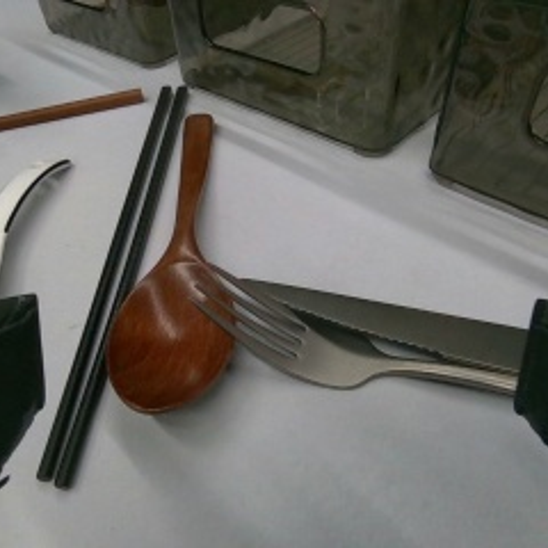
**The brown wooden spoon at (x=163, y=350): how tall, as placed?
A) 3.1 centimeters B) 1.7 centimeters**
B

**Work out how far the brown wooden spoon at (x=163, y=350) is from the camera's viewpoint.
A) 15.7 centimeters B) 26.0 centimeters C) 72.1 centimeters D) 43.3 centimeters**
A

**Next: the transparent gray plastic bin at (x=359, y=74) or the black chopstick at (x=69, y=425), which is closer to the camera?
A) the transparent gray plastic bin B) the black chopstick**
B

